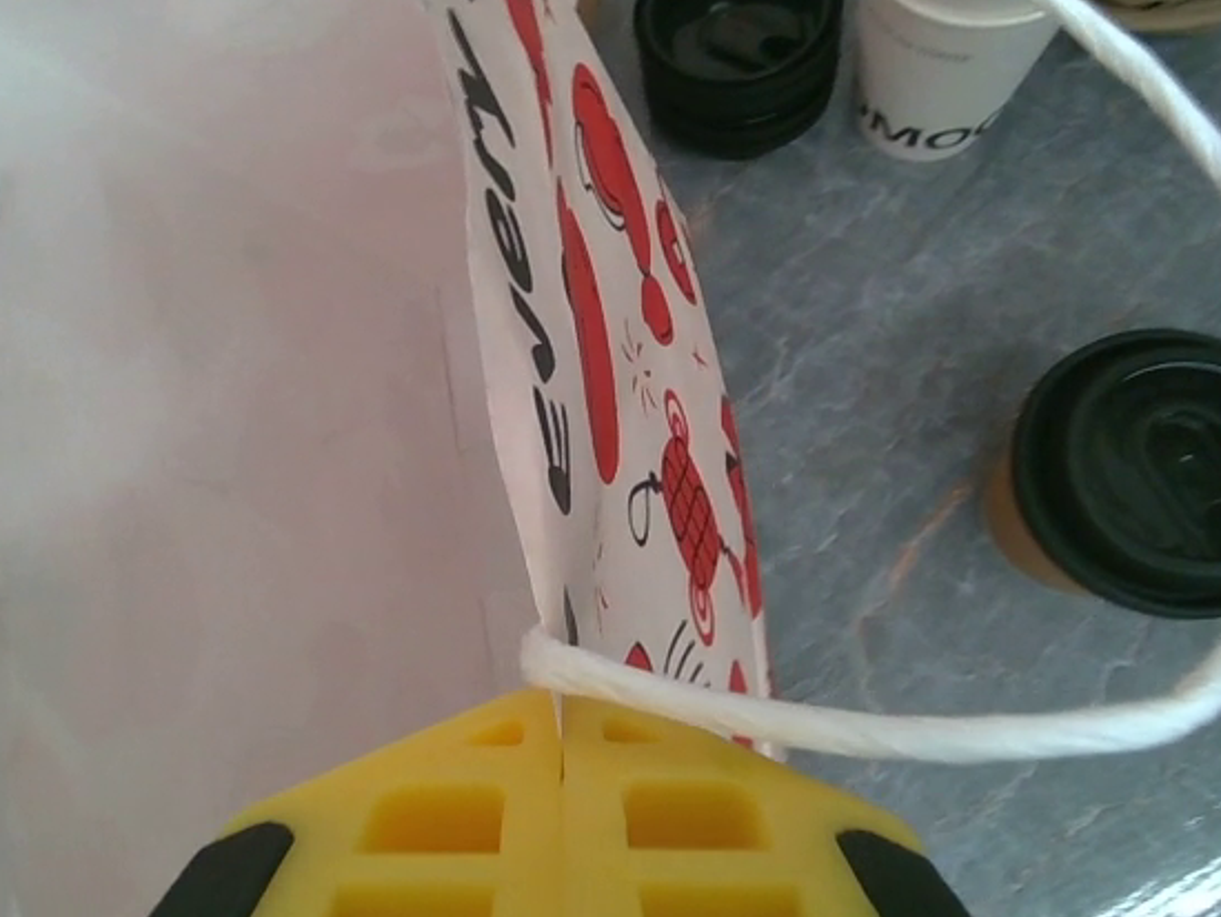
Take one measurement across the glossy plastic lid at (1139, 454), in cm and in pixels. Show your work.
Actual span: about 8.8 cm
Edges: (1139, 329), (1139, 611)
Span in the image = 611 - 329 = 282 px
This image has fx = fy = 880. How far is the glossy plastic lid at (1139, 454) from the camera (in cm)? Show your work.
Distance from the camera = focal length * actual span / span in the image = 880 * 8.8 / 282 = 27.5 cm
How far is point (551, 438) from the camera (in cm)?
10.5
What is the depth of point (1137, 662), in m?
0.33
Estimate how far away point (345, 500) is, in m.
0.36
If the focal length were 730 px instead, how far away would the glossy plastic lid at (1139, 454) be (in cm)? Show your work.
Distance from the camera = focal length * actual span / span in the image = 730 * 8.8 / 282 = 22.8 cm
